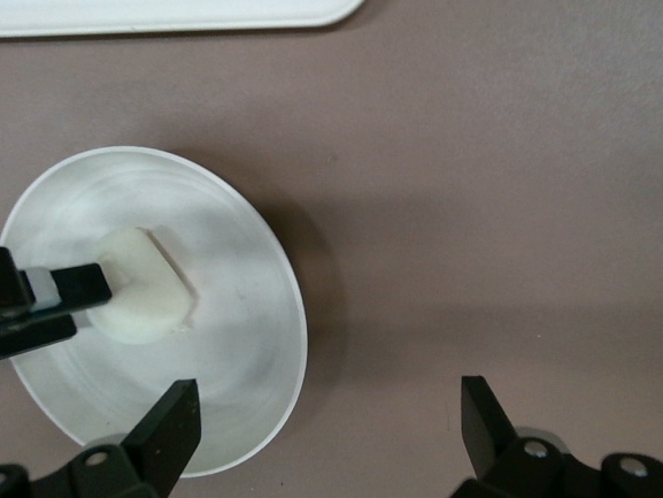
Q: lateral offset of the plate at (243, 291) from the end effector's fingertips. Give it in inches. Best guess: 2.2in to the left.
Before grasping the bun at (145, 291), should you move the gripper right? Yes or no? no
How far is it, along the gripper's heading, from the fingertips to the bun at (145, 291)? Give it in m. Something like 0.104m.
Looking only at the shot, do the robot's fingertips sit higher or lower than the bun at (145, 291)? In the shot, the robot's fingertips appear lower than the bun at (145, 291).
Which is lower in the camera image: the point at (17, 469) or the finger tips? The point at (17, 469) is lower in the camera image.
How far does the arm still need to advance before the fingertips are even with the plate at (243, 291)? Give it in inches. Approx. 3.7in.
